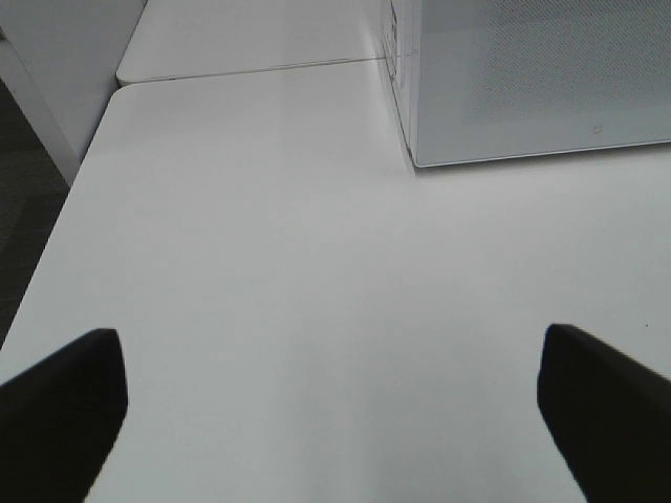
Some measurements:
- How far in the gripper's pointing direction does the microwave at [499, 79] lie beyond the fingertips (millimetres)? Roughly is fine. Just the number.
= 363
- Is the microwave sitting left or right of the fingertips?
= right
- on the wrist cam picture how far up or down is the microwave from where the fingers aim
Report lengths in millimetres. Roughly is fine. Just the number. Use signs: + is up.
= 34
